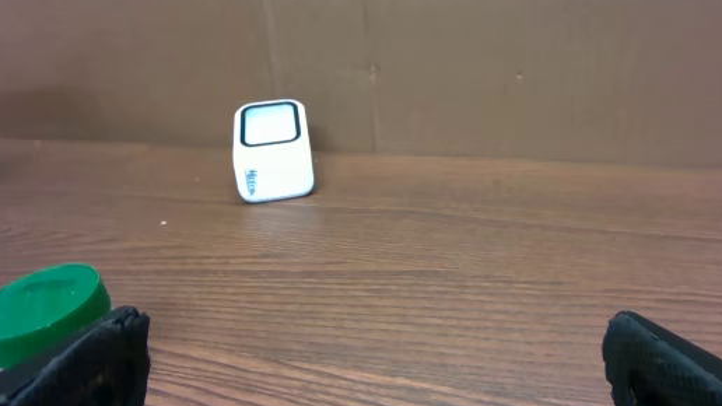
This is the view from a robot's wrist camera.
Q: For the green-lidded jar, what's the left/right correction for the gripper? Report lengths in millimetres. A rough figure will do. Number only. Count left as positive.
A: 200
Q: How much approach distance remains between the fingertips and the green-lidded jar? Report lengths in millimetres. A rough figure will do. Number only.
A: 138
